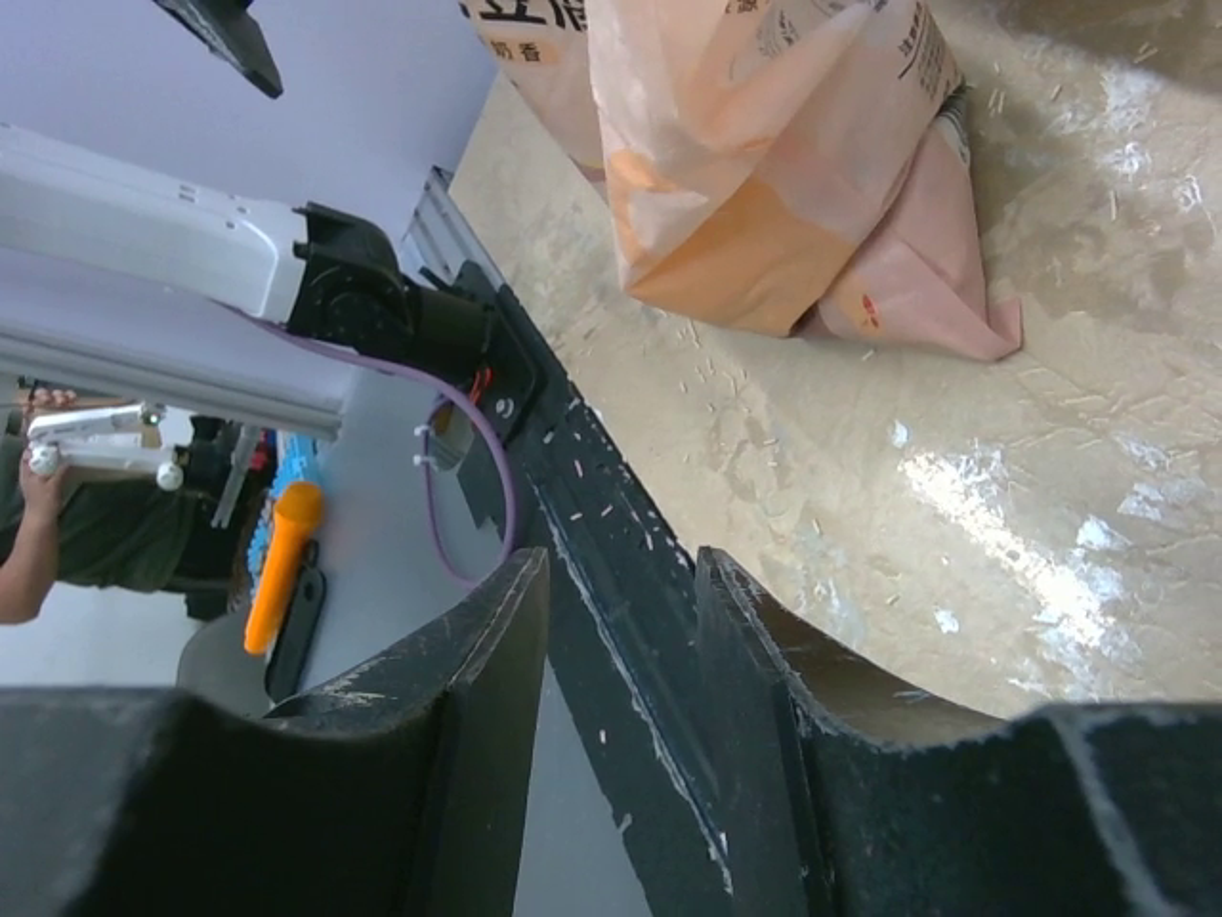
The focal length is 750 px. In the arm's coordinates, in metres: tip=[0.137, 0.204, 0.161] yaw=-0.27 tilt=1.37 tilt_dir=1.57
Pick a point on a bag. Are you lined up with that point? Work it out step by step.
Bag: at (783, 172)
Going straight down, the gripper lands at: (1004, 629)
Error right in the image ≈ 0.005 m (measured in the arm's xy plane; from this camera angle, the point appears left of the landing spot)
Error up in the image ≈ 0.123 m
Image right, in the arm's axes = (cos(yaw), sin(yaw)) = (cos(-0.27), sin(-0.27)) = (0.964, -0.267)
Image up, in the arm's axes = (-sin(yaw), cos(yaw)) = (0.267, 0.964)
Move = error right × image right + error up × image up = 0.005 × (0.964, -0.267) + 0.123 × (0.267, 0.964) = (0.038, 0.117) m
Goal = tip + move = (0.137, 0.204) + (0.038, 0.117) = (0.175, 0.321) m
Distance to move = √(0.038² + 0.117²) = 0.123 m
Lined up (within 0.02 m)? 0.123 ≥ 0.02, so no
